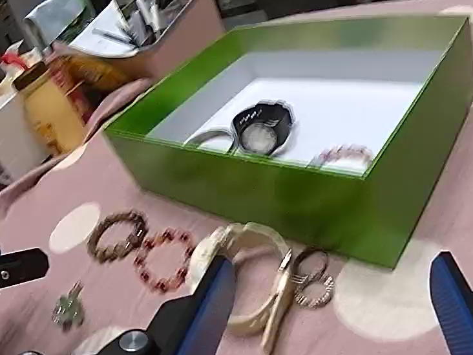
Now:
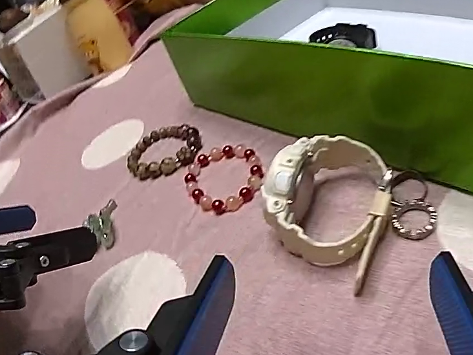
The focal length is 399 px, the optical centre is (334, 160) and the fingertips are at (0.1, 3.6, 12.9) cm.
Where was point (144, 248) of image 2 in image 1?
[107, 324]
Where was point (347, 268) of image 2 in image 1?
[259, 336]
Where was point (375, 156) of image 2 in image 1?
[278, 241]
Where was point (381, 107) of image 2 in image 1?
[282, 196]
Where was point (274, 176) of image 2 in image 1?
[194, 266]
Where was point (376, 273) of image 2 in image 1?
[283, 338]
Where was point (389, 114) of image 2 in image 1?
[289, 201]
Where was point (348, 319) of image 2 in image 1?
out of view
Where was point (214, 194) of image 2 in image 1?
[159, 275]
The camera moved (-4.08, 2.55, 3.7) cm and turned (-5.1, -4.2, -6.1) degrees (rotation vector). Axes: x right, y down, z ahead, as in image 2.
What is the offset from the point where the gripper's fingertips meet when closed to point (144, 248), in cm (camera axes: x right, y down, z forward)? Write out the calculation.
In image 1: (107, 324)
Lens distortion: too large to triangulate
Estimated depth ≈ 21.9 cm
Right of the camera ≈ -11.6 cm
Down from the camera ≈ 5.4 cm
From the fingertips = (right, down, depth) - fingertips = (-11.6, 5.4, 21.9) - (0.1, 3.6, 12.9) = (-11.7, 1.8, 9.0) cm
Between the fingers? no
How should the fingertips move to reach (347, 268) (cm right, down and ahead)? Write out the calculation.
In image 1: (259, 336)
Lens distortion: too large to triangulate
Estimated depth ≈ 18.1 cm
Right of the camera ≈ 0.6 cm
Down from the camera ≈ 5.1 cm
From the fingertips = (right, down, depth) - fingertips = (0.6, 5.1, 18.1) - (0.1, 3.6, 12.9) = (0.5, 1.5, 5.2) cm
Between the fingers? no
